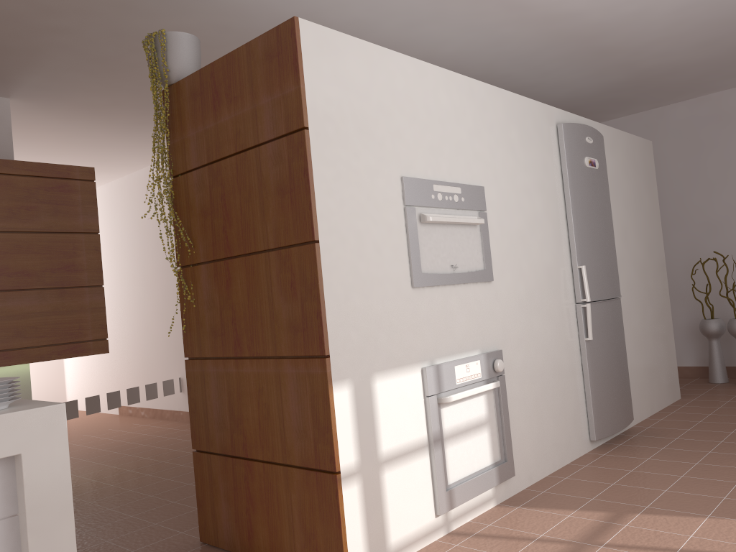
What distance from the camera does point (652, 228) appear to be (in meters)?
4.79

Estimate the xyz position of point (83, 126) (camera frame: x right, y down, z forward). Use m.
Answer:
(-2.17, -1.14, 4.86)

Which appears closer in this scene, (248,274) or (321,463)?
(321,463)

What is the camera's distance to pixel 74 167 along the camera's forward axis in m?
4.02

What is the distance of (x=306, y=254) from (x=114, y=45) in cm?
208

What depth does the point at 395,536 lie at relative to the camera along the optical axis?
7.78 feet

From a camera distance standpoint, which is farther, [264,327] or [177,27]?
[177,27]

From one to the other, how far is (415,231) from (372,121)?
472mm

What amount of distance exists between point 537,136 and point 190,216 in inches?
76.7

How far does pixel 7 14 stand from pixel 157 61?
0.91 metres

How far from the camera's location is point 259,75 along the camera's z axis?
7.81 feet

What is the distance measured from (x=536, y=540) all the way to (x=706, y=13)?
324cm

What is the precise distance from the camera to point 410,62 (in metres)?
2.72

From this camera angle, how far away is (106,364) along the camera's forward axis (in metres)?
7.05

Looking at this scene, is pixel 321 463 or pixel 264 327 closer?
pixel 321 463

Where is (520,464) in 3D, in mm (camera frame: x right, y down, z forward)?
(736, 909, 3072)

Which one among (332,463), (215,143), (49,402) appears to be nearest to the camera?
(49,402)

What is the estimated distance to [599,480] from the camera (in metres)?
3.10

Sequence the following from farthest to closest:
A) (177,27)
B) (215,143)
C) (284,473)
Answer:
(177,27)
(215,143)
(284,473)

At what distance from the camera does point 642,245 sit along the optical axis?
4.59 m

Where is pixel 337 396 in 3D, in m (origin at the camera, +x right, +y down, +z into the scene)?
(-0.11, 0.42, 2.22)

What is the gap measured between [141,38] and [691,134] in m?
4.72

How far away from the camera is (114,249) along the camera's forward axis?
682cm
